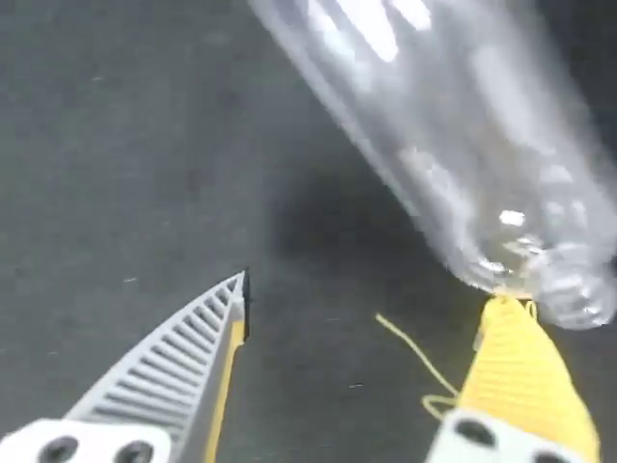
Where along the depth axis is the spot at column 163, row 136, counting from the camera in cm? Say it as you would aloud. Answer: Thirteen centimetres
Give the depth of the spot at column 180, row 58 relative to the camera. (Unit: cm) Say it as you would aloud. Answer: Twelve centimetres
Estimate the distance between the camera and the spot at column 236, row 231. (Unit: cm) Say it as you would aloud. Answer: Fourteen centimetres
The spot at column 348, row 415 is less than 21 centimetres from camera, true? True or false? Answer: True
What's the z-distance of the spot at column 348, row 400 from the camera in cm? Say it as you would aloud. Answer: Sixteen centimetres
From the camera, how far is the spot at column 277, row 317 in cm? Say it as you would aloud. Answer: Fifteen centimetres
